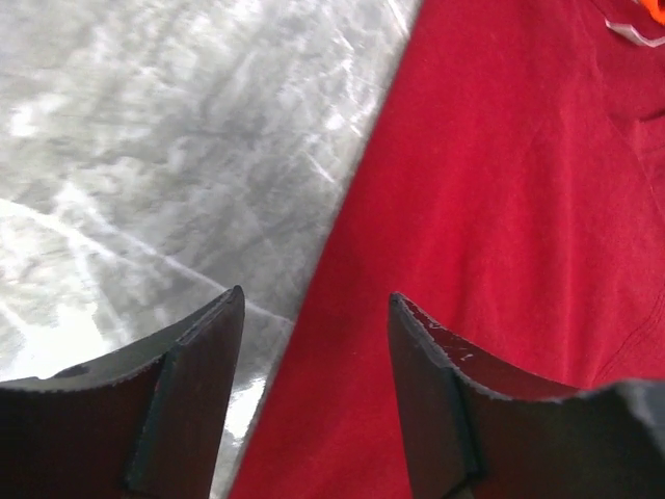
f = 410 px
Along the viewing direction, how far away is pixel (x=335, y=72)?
176 millimeters
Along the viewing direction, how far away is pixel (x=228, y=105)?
160 millimeters
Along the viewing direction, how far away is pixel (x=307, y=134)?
172 millimeters
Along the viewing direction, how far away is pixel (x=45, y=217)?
139 millimeters
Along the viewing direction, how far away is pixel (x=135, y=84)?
147 millimeters
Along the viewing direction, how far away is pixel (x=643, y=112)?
247 millimeters
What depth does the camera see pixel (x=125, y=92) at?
146 millimeters
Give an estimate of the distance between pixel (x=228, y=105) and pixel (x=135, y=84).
33 millimeters
